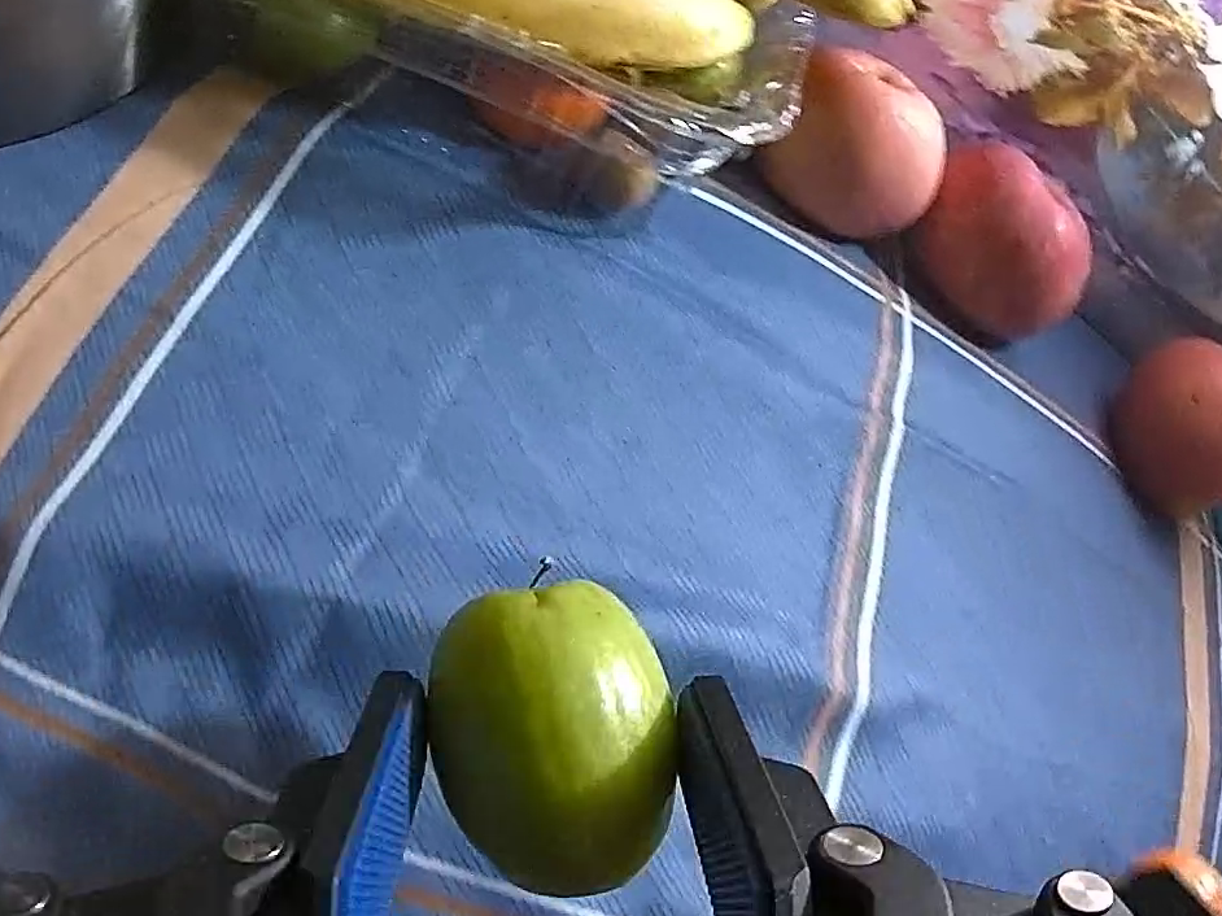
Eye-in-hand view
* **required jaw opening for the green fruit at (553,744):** 3.6 centimetres
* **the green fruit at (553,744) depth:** 10.4 centimetres
